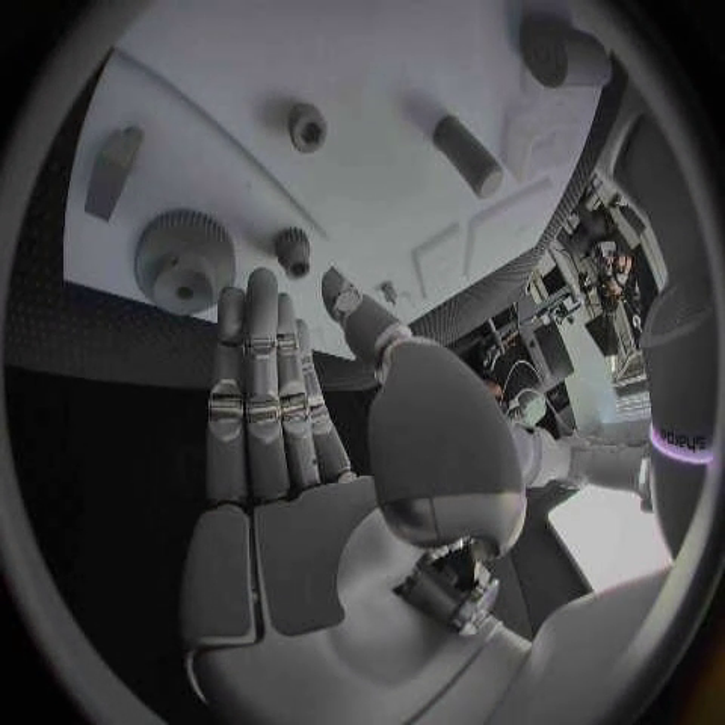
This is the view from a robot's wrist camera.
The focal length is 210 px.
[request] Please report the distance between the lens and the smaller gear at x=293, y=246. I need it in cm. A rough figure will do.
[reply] 11
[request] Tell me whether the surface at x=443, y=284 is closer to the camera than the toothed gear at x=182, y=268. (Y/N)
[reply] N.
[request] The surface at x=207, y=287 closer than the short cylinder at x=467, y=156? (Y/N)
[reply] N.
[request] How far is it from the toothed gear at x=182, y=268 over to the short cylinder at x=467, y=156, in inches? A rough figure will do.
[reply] 5
